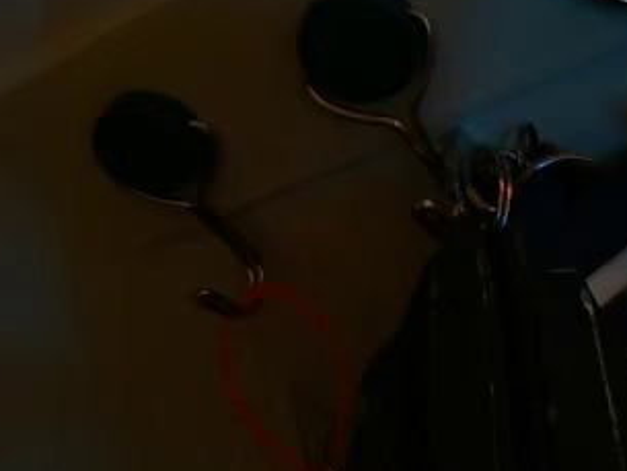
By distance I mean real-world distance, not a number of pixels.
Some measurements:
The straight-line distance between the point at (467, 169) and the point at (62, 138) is 63 mm.
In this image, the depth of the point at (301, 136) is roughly 128 mm.
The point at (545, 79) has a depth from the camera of 116 mm.
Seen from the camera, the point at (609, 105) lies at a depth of 116 mm.
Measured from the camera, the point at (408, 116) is 123 mm away.
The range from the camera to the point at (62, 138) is 134 mm.
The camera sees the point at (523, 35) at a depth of 113 mm.
